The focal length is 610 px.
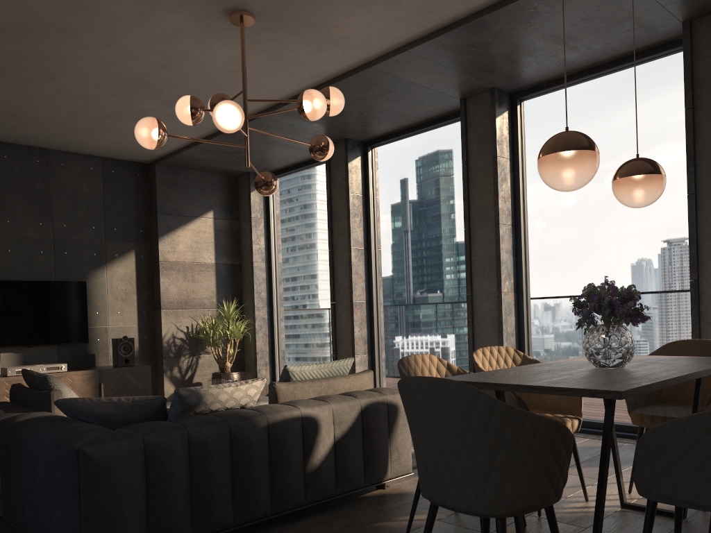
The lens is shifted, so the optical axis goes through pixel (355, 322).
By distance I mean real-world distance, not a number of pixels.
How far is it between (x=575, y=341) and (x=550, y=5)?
262 cm

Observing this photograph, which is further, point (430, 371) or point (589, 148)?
point (430, 371)

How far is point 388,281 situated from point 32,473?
181 inches

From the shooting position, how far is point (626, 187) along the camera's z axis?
2.89 metres

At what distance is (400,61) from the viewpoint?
477 cm

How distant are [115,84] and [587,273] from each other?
4267 millimetres

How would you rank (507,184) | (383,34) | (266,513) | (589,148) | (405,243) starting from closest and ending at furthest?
(589,148), (266,513), (383,34), (507,184), (405,243)

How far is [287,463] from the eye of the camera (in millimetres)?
3027

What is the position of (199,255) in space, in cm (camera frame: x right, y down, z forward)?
(-203, -88, 800)

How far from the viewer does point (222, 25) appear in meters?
4.18

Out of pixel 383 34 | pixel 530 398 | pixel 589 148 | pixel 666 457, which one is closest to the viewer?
pixel 666 457

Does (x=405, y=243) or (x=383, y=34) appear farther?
(x=405, y=243)

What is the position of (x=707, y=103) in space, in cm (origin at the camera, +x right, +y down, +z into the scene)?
(241, -151, 420)

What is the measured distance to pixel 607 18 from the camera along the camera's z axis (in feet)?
13.7

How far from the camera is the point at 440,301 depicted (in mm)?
6280

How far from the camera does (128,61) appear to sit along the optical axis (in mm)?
4707

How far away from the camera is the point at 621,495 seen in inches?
125

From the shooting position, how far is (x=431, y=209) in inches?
249

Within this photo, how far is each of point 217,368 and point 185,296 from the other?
41.1 inches

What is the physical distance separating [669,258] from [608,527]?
2.59 metres

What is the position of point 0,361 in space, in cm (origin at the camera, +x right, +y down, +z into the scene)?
(-380, 42, 656)

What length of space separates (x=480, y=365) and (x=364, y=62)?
2.80m

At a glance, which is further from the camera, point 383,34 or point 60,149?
point 60,149
